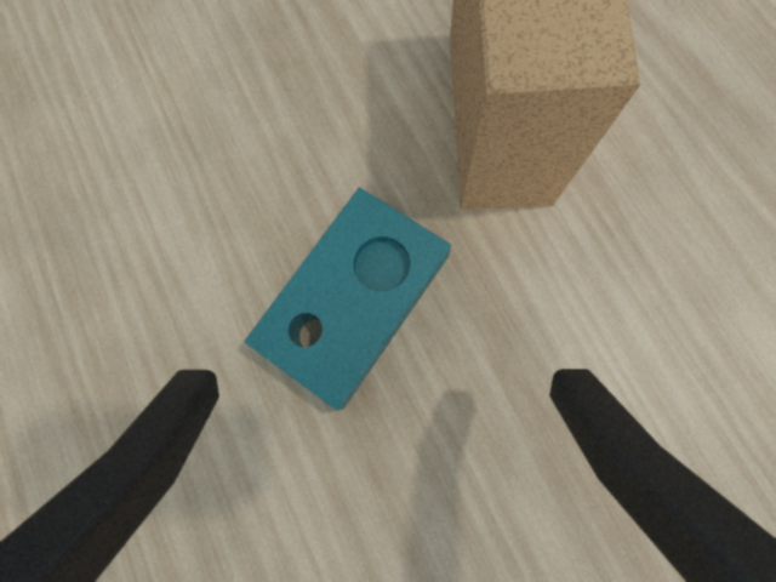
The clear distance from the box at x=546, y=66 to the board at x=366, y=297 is 1.7 cm.
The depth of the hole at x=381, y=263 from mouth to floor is 0.5 cm.
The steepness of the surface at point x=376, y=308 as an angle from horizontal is 0°.
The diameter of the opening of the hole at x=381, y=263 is 1.9 cm.
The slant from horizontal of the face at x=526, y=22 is 0°.
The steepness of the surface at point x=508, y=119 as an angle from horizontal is 90°.
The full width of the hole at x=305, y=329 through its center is 1.1 cm.
